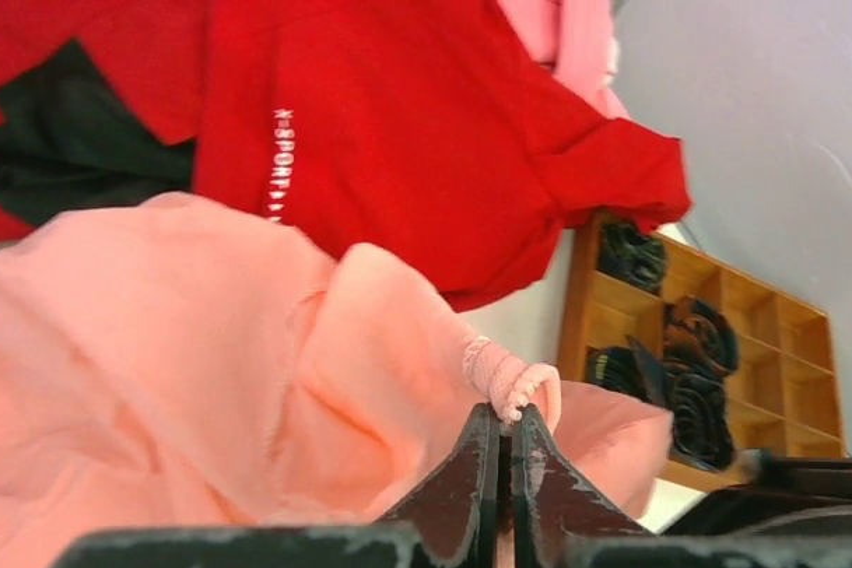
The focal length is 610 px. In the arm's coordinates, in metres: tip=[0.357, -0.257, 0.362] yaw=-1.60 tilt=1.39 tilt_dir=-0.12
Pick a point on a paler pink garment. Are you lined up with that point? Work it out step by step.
Paler pink garment: at (211, 378)
Going straight down, the gripper lands at: (508, 413)
Error right in the image: about -0.079 m
Error up in the image: about 0.074 m
Image right, in the arm's axes = (cos(yaw), sin(yaw)) = (cos(-1.60), sin(-1.60)) = (-0.029, -1.000)
Image up, in the arm's axes = (-sin(yaw), cos(yaw)) = (1.000, -0.029)
Move = error right * image right + error up * image up = -0.079 * (-0.029, -1.000) + 0.074 * (1.000, -0.029) = (0.076, 0.077) m
Goal = tip + move = (0.357, -0.257) + (0.076, 0.077) = (0.433, -0.180) m
Distance to move = sqrt(0.076^2 + 0.077^2) = 0.108 m
Lined up (within 0.02 m)? 0.108 >= 0.02, so no
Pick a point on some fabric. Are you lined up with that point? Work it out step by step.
Fabric: at (389, 133)
Going straight down, the gripper lands at: (508, 413)
Error right in the image: about -0.005 m
Error up in the image: about 0.274 m
Image right, in the arm's axes = (cos(yaw), sin(yaw)) = (cos(-1.60), sin(-1.60)) = (-0.029, -1.000)
Image up, in the arm's axes = (-sin(yaw), cos(yaw)) = (1.000, -0.029)
Move = error right * image right + error up * image up = -0.005 * (-0.029, -1.000) + 0.274 * (1.000, -0.029) = (0.274, -0.003) m
Goal = tip + move = (0.357, -0.257) + (0.274, -0.003) = (0.631, -0.260) m
Distance to move = sqrt(0.274^2 + (-0.003)^2) = 0.274 m
Lined up (within 0.02 m)? 0.274 >= 0.02, so no
